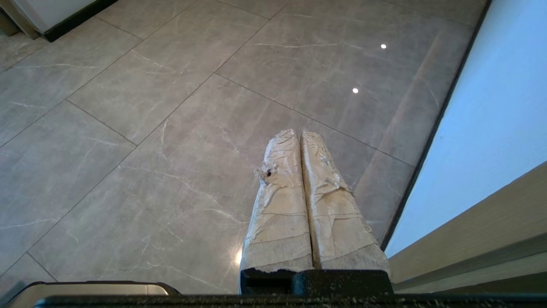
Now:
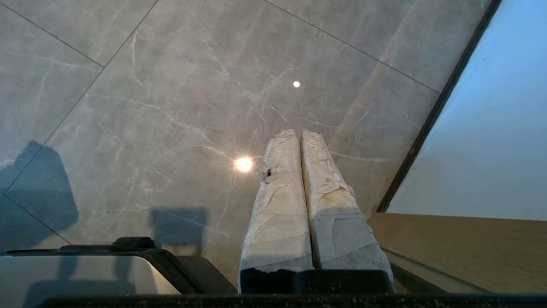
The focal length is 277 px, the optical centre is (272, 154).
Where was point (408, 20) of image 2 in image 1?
[382, 113]
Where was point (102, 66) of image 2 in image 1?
[136, 144]
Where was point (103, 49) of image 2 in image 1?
[138, 132]
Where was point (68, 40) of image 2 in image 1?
[112, 125]
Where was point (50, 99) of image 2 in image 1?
[88, 169]
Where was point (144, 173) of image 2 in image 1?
[158, 233]
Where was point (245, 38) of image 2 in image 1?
[254, 125]
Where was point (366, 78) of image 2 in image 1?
[352, 155]
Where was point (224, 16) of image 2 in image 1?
[237, 109]
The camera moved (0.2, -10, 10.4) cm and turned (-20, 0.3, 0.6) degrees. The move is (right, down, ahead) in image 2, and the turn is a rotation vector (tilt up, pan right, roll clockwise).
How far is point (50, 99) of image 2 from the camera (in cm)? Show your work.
Same point in image 1: (88, 169)
Lens distortion: small
Corrected for the turn = (88, 169) rotated by (20, -0.3, -0.6) degrees = (78, 72)
Parallax in x = 78 − 50 = 28 px
Pixels from centre = 78 − 272 = -194 px
Depth = (focal length × move right − pixels from centre × move ahead) ÷ parallax = (277 × 0.2 − (-194) × 10.4) ÷ 28 = (55.4 − (-2017.6)) ÷ 28 = 2073 ÷ 28 = 74.0 cm
